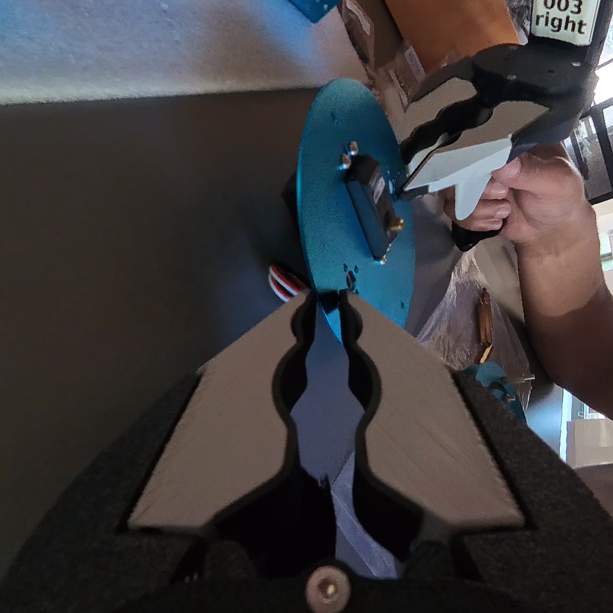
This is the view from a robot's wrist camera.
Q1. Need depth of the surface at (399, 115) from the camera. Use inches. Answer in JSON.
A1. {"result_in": 13}

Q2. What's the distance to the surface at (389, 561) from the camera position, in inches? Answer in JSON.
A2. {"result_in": 7}

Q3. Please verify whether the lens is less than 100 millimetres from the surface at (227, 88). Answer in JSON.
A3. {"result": false}

